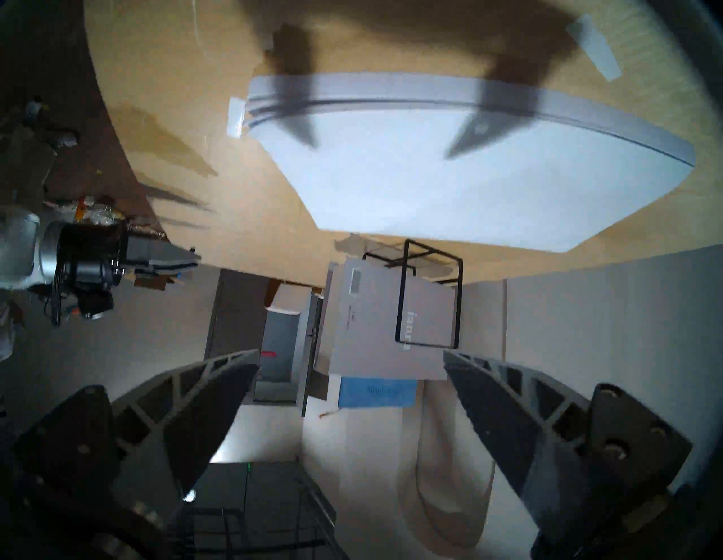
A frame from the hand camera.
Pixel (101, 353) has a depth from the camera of 3.00 metres.
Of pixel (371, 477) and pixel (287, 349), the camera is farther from pixel (287, 349).
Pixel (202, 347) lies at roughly 3.60 metres from the camera.
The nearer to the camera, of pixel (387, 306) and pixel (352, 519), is pixel (387, 306).
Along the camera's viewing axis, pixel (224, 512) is 3.66 metres out.
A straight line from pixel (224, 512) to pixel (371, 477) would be 3.43 metres long.
